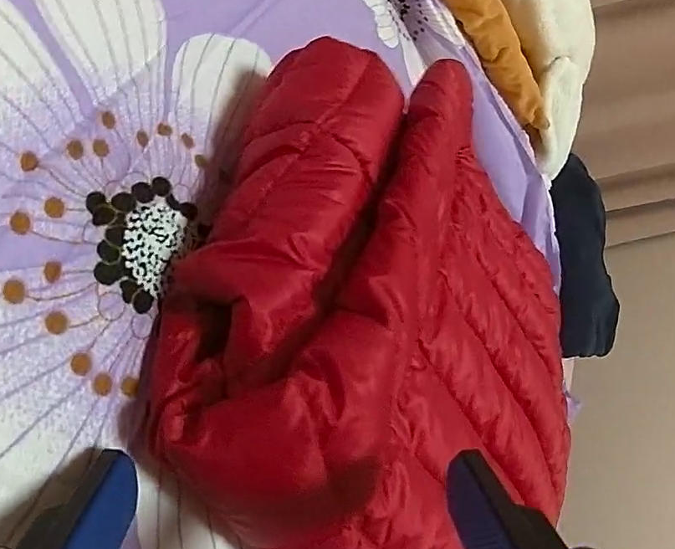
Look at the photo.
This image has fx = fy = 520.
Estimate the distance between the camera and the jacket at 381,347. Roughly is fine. about 13 cm
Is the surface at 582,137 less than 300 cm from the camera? yep
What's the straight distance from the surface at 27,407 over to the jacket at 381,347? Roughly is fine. about 9 cm
